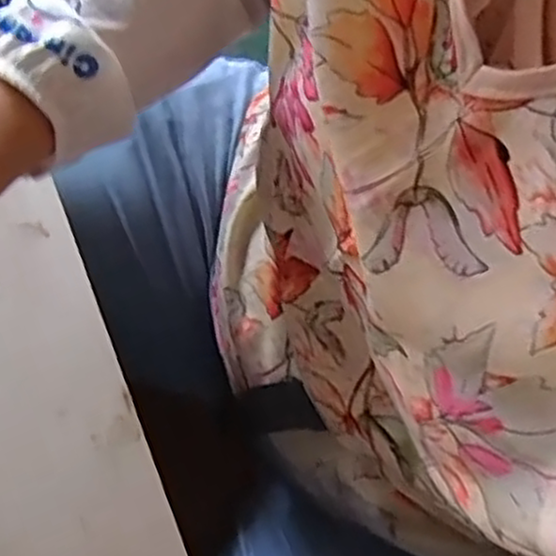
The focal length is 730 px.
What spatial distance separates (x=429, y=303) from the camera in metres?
0.232

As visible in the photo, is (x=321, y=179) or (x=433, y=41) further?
(x=321, y=179)

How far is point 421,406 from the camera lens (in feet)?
0.854

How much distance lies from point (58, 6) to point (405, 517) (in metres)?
0.279

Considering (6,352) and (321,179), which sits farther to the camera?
(6,352)

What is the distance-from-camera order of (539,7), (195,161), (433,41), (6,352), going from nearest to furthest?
(539,7)
(433,41)
(6,352)
(195,161)

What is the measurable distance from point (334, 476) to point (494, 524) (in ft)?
0.493

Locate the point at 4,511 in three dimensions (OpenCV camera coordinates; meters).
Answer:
(-0.122, 0.103, 0.323)

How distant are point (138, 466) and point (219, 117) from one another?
0.235 meters

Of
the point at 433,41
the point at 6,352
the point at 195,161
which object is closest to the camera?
the point at 433,41

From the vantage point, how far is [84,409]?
13.45 inches

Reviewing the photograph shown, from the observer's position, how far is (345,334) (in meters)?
0.327

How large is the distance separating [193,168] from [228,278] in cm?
9.5

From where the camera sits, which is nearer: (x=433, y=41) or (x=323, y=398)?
(x=433, y=41)

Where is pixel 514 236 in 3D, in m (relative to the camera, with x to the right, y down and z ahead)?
(0.065, -0.013, 0.223)

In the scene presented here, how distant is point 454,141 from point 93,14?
0.467 feet

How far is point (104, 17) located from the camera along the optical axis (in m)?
0.270

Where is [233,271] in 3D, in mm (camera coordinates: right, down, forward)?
(-26, -4, 412)

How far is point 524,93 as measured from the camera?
0.206m

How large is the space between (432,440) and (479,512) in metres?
0.024

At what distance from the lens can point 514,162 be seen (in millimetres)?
218

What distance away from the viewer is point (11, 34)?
25.4cm

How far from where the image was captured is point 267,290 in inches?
15.55
